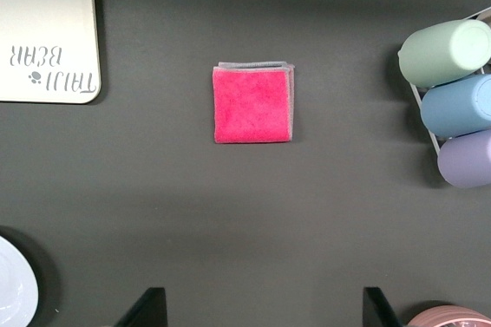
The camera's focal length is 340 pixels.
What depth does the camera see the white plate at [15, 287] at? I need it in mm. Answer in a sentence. Along the camera's viewing axis, the white plate at [15, 287] is 588 mm out.
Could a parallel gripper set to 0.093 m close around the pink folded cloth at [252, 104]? no
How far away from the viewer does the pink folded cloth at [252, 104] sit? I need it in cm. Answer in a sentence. Measured from the camera, the pink folded cloth at [252, 104] is 50.8 cm away.
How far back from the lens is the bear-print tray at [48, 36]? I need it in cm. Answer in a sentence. In this image, the depth of the bear-print tray at [48, 36] is roughly 50.9 cm.
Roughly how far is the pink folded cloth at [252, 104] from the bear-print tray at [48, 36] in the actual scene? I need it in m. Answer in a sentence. The bear-print tray at [48, 36] lies at a distance from the pink folded cloth at [252, 104] of about 0.332 m.
